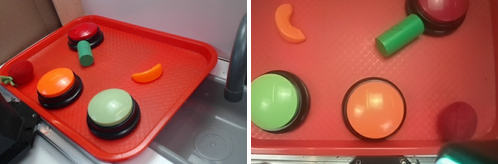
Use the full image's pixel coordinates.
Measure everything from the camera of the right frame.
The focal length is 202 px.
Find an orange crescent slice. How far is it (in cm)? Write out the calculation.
Location: (288, 24)
Opposite edges: (279, 6), (295, 42)
Span in the image = sqrt((295 - 279)^2 + (42 - 6)^2) = 39 px
True span: about 5.8 cm
Distance from the camera = focal length * true span / span in the image = 202 * 5.8 / 39 = 30.0 cm
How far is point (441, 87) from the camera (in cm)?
29.4
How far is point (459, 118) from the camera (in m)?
0.251
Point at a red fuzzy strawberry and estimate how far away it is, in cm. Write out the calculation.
Location: (457, 121)
Opposite edges: (437, 122), (477, 119)
Span in the image = sqrt((477 - 437)^2 + (122 - 119)^2) = 40 px
True span: about 5.1 cm
Distance from the camera = focal length * true span / span in the image = 202 * 5.1 / 40 = 25.8 cm
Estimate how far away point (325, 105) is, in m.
0.292
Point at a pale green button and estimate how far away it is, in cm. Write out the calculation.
Location: (273, 101)
Opposite edges: (251, 121), (291, 82)
Span in the image = sqrt((291 - 251)^2 + (121 - 82)^2) = 56 px
True span: about 7.2 cm
Distance from the camera = focal length * true span / span in the image = 202 * 7.2 / 56 = 26.0 cm
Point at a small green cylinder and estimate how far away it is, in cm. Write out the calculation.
Location: (399, 35)
Opposite edges: (378, 49), (421, 20)
Span in the image = sqrt((421 - 378)^2 + (49 - 20)^2) = 52 px
True span: about 7.0 cm
Distance from the camera = focal length * true span / span in the image = 202 * 7.0 / 52 = 27.2 cm
